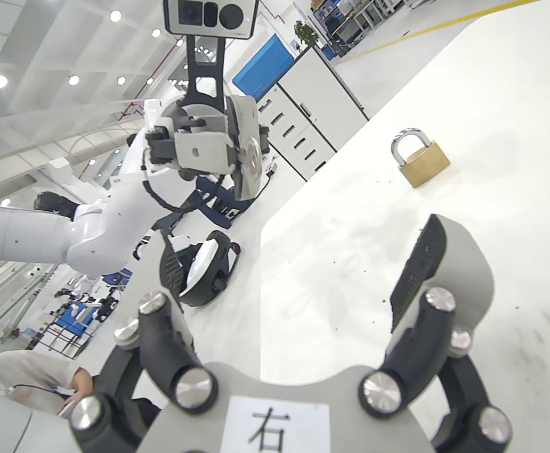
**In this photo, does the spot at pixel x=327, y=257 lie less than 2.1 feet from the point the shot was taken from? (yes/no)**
yes

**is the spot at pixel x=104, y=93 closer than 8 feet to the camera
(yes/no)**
no

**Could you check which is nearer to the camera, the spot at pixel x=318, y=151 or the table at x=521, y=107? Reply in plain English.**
Closer: the table at x=521, y=107

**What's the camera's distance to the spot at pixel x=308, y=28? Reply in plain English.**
About 16 feet from the camera.

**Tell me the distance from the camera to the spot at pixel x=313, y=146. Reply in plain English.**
It's roughly 7 feet from the lens.

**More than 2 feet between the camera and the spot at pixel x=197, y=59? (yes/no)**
no

